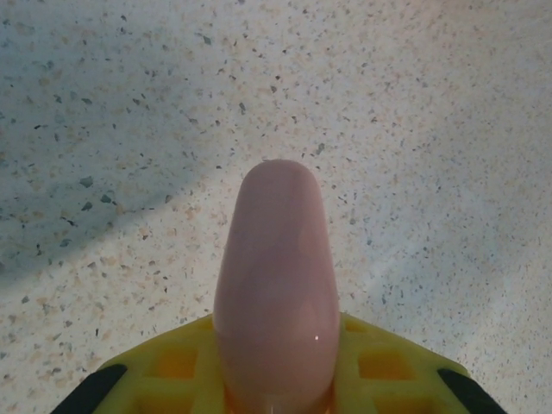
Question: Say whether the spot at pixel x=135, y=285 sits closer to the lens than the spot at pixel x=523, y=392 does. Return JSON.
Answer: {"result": true}

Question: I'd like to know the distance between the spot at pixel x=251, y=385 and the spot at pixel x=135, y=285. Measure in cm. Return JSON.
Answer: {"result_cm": 9.0}

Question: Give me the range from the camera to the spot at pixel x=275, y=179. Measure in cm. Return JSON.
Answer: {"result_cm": 7.7}

